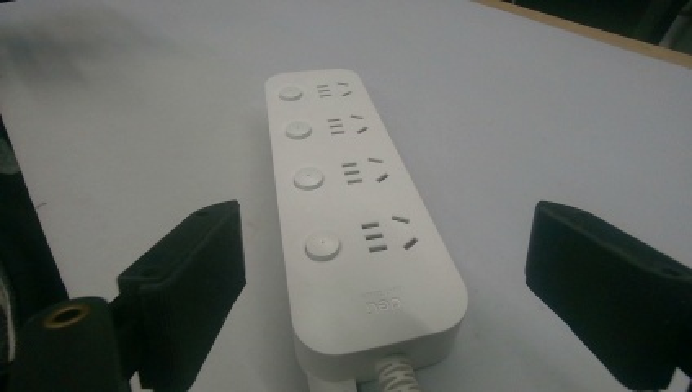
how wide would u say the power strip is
66 millimetres
